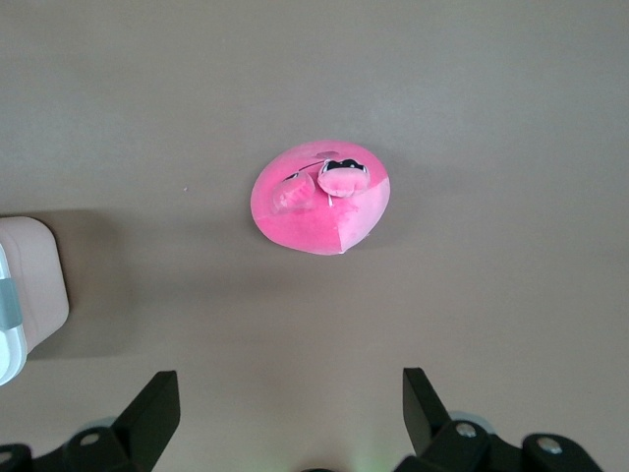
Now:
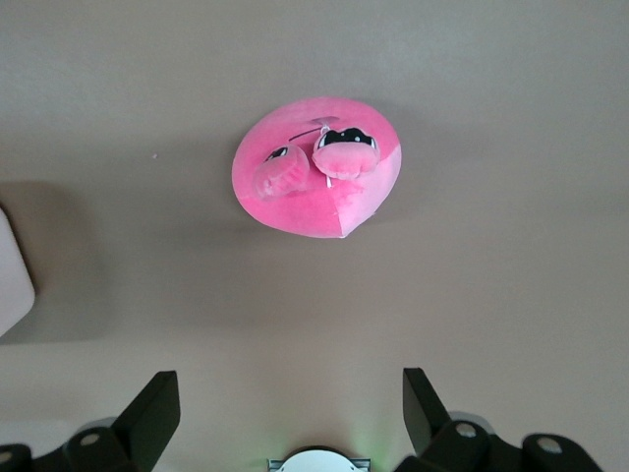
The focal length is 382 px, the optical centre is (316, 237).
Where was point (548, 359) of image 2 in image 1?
[533, 378]
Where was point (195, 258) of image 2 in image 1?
[213, 278]
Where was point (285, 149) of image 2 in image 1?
[296, 174]
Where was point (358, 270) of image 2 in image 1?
[356, 290]
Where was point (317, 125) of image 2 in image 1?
[321, 158]
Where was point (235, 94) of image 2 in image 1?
[255, 140]
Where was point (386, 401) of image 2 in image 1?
[384, 421]
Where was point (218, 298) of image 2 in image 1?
[231, 315]
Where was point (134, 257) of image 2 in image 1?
[159, 276]
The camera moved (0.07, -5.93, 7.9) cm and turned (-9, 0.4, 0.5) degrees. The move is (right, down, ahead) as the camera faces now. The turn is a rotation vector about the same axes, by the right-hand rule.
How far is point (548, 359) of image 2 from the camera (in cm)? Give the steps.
In image 1: (533, 378)
Lens distortion: small
With the camera's turn undone = (533, 378) rotated by (9, -0.4, -0.5) degrees = (521, 311)
Parallax in y = 311 - 359 = -48 px
Pixels from centre = 311 - 237 = 74 px
Depth = (focal length × move down - pixels from centre × move ahead) / parallax = (382 × (-5.93) - 74 × 7.9) / (-48) = (-2265.26 - 584.6) / (-48) = -2849.86 / (-48) = 59.4 cm
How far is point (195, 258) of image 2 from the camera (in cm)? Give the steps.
In image 1: (213, 278)
Lens distortion: small
With the camera's turn undone = (213, 278) rotated by (9, -0.4, -0.5) degrees = (211, 219)
Parallax in y = 219 - 258 = -39 px
Pixels from centre = 219 - 237 = -18 px
Depth = (focal length × move down - pixels from centre × move ahead) / parallax = (382 × (-5.93) - (-18) × 7.9) / (-39) = (-2265.26 - (-142.2)) / (-39) = -2123.06 / (-39) = 54.4 cm
